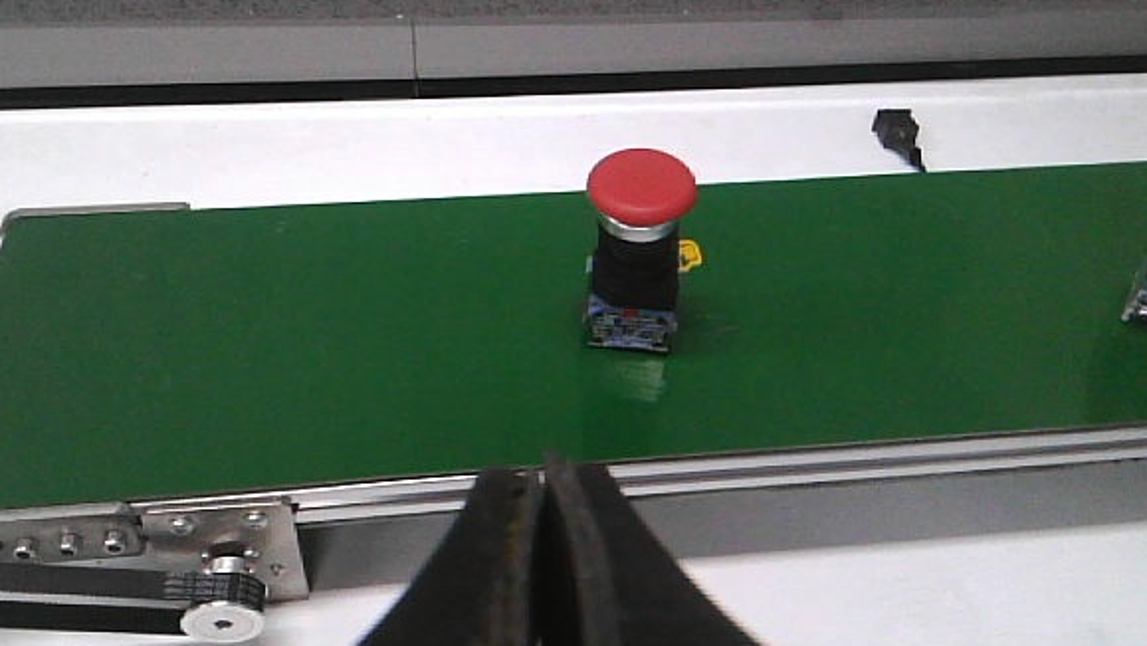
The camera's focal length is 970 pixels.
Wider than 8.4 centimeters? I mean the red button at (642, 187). No.
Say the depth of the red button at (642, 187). 33.3 centimeters.
